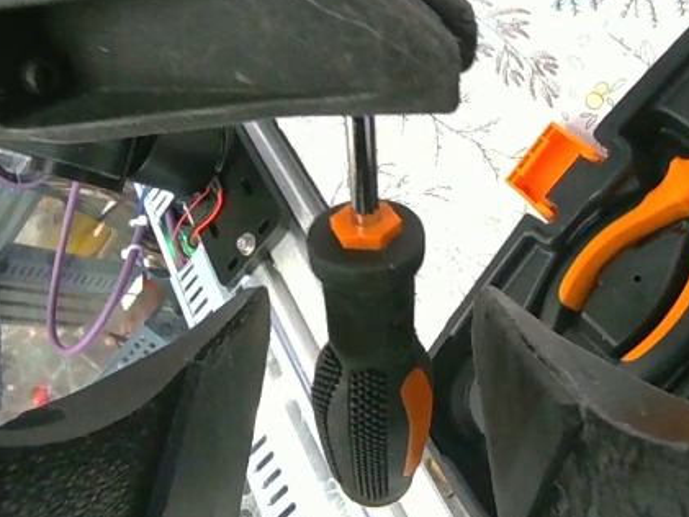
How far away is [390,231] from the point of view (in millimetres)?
125

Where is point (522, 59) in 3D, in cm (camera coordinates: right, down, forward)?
(9.0, -10.1, 31.6)

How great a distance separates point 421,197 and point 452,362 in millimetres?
97

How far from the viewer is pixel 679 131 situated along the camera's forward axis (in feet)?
0.78

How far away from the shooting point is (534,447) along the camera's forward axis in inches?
3.73

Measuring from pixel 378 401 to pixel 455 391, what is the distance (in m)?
0.15

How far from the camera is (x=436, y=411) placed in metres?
0.29

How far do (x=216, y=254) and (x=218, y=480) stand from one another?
1.103 feet

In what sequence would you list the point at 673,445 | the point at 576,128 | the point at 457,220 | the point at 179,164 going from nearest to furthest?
the point at 673,445
the point at 576,128
the point at 457,220
the point at 179,164

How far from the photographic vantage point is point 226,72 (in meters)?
0.11

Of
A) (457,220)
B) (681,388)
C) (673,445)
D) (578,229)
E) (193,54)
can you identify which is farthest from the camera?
(457,220)

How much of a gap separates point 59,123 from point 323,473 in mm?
285

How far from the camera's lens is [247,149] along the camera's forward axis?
0.43 metres

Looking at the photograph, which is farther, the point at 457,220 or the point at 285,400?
the point at 285,400

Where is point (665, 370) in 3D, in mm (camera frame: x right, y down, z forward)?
(116, 41, 228)

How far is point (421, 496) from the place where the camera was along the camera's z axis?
1.029ft

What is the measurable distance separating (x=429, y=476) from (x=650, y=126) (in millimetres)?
189

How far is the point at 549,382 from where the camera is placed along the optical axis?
0.290 feet

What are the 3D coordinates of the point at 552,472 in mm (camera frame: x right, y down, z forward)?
(28, 29, 86)

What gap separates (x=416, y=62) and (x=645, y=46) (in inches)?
8.96

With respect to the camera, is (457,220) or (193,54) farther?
(457,220)

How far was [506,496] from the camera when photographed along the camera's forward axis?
116mm

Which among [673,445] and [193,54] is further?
[193,54]
